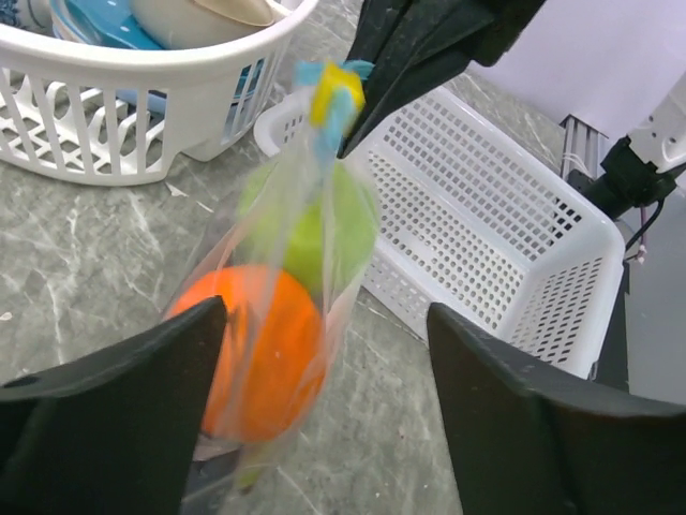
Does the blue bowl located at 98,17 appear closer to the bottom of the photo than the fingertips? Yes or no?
No
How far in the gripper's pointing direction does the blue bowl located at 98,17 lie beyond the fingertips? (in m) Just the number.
0.325
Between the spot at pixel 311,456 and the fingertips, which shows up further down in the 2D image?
The spot at pixel 311,456
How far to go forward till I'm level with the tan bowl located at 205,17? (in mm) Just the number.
323
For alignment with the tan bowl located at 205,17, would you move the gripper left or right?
left
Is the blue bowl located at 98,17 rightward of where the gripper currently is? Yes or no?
No
